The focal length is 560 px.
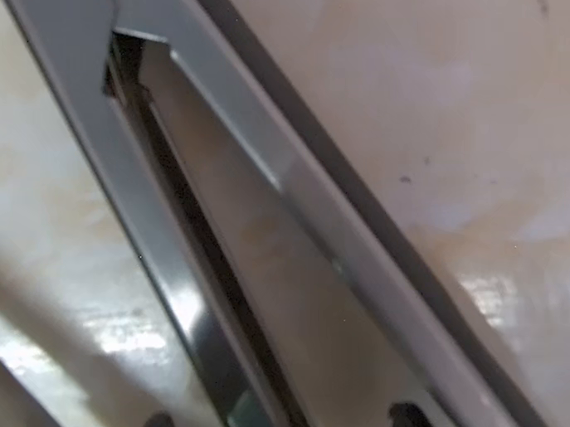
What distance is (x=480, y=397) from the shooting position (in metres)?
0.085

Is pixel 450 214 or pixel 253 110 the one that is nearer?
pixel 253 110

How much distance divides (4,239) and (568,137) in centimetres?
9.9

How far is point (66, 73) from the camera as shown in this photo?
0.075 metres

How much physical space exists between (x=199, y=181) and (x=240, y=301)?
0.020 m

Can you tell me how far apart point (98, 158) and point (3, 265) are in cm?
3.9

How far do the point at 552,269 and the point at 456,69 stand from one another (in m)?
0.037

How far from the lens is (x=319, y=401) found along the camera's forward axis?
0.357 ft

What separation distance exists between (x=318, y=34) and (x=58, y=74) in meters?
0.040

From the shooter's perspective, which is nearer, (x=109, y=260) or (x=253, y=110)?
(x=253, y=110)

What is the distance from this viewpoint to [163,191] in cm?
8.1

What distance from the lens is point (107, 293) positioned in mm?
104

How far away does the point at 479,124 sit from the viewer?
0.092 m

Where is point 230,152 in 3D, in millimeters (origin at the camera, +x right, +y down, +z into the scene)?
(-9, -10, 94)

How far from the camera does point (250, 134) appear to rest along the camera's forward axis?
77 millimetres

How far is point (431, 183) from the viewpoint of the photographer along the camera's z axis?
0.313 feet

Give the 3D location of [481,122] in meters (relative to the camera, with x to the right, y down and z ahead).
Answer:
(0.033, -0.015, 0.092)

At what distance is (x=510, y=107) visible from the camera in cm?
9.1

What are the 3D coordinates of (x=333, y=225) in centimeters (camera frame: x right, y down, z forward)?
(0.7, 0.1, 7.9)
